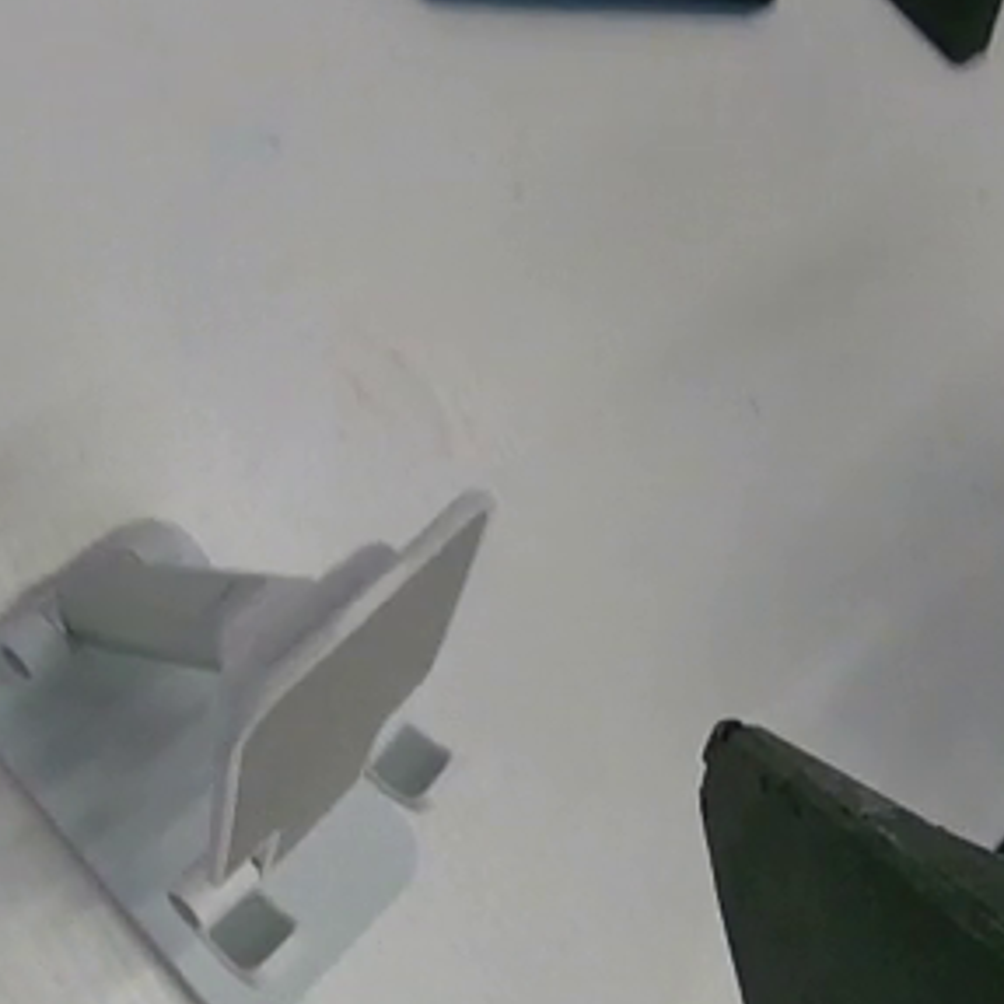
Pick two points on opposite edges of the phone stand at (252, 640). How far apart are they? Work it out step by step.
Physical size ≈ 10.1 cm
Edges: (154, 521), (412, 834)
Size in pixels = √((412 − 154)² + (834 − 521)²) = 406 px
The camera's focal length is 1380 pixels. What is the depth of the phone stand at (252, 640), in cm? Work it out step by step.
Depth = focal length × physical size / size in pixels = 1380 × 10.1 / 406 = 34.3 cm
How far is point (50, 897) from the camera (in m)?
0.302
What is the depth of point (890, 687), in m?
0.439
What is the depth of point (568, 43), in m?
0.412
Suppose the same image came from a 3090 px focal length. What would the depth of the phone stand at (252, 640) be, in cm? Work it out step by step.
Depth = focal length × physical size / size in pixels = 3090 × 10.1 / 406 = 76.9 cm
